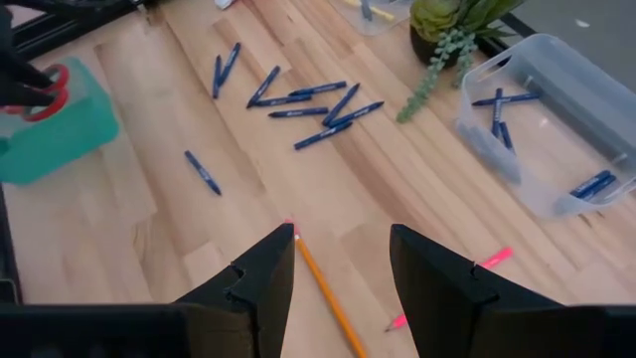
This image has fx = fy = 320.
remaining stroke from the gripper tips to the scattered blue pens at pixel (297, 98) - 40 centimeters
remaining stroke from the gripper tips to the orange pencil at pixel (323, 288) - 21 centimeters
hand lateral shift for the scattered blue pens at pixel (297, 98) - 4 centimeters to the left
the orange pencil at pixel (323, 288) in-plane end effector correction - 0 centimeters to the left / 19 centimeters down
